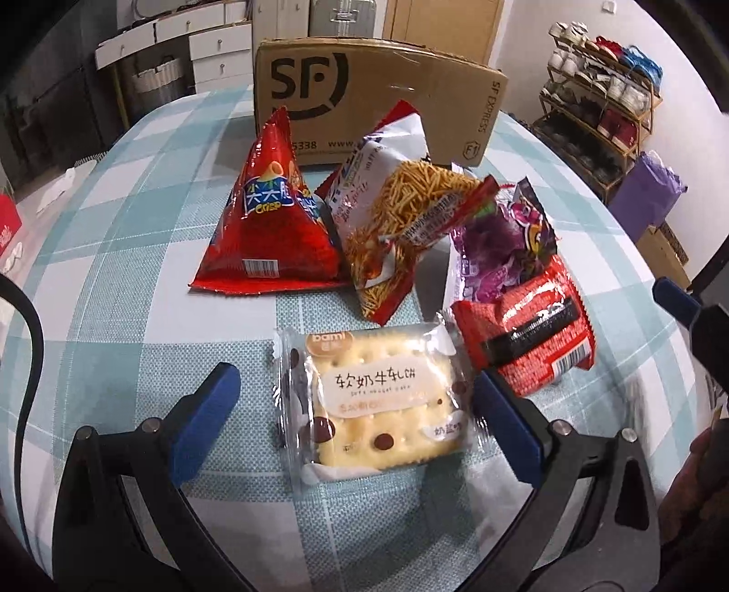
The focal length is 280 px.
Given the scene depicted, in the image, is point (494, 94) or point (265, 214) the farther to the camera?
point (494, 94)

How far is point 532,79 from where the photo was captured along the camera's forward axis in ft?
5.058

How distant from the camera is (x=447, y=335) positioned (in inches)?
5.26

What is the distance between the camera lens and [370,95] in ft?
0.636

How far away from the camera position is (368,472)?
0.100 metres

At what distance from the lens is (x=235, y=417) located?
0.121 metres

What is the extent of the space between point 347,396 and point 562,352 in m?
0.114

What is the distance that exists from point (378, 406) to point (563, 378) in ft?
0.454

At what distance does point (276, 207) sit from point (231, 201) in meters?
0.032

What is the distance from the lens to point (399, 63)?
17.2 cm

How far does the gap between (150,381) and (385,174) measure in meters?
0.176

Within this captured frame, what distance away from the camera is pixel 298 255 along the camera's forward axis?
158 millimetres

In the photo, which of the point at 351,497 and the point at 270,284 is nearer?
the point at 351,497

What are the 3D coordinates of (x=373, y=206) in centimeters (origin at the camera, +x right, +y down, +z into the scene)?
(0.8, -4.4, 14.7)

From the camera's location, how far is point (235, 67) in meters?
1.205

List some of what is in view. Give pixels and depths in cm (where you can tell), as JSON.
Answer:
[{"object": "sf cardboard box", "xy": [365, 100], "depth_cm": 19.7}, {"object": "checked tablecloth", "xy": [114, 273]}, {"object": "nougat cracker pack", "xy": [373, 400], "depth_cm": 11.0}]

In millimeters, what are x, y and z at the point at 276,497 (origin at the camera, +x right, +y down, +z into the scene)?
(-38, 98, 100)

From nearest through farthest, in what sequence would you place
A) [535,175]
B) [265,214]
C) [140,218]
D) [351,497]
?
[351,497] < [265,214] < [140,218] < [535,175]
